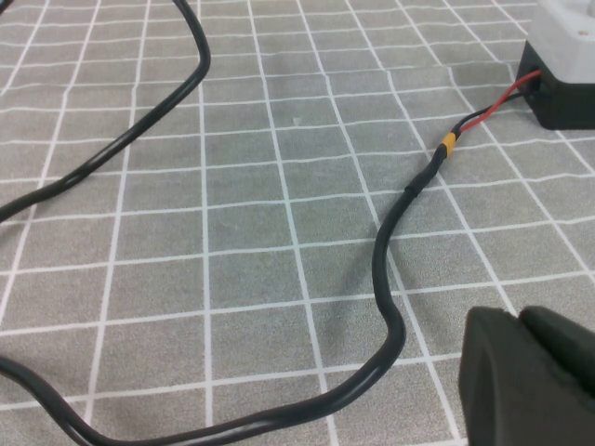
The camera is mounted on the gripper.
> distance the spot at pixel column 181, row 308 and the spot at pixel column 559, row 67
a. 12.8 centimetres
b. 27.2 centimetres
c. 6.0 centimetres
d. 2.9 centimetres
b.
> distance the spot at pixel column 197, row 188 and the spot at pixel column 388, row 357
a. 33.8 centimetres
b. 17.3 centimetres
b.
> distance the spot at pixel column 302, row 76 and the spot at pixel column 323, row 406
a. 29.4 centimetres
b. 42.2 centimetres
a.
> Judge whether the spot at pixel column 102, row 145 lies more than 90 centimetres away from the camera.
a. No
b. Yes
a.
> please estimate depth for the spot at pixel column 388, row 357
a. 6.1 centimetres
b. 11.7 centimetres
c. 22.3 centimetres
c.
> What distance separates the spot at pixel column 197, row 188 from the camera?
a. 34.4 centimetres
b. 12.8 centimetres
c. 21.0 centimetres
a.
